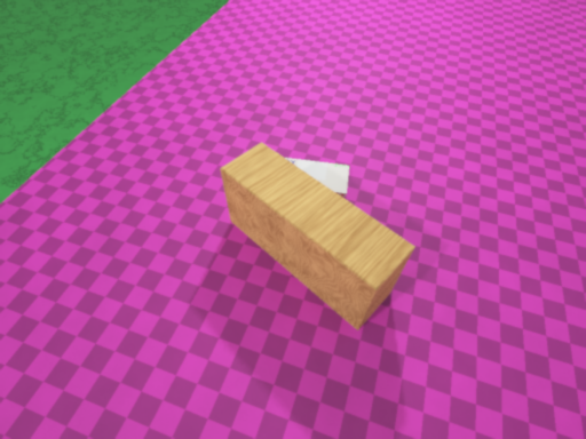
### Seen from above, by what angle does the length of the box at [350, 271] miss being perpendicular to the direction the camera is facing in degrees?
44°.

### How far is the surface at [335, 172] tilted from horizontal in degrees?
0°.

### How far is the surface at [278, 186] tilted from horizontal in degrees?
0°.

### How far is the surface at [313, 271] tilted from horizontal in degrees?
90°.

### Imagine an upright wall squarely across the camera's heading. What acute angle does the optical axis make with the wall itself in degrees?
38°.

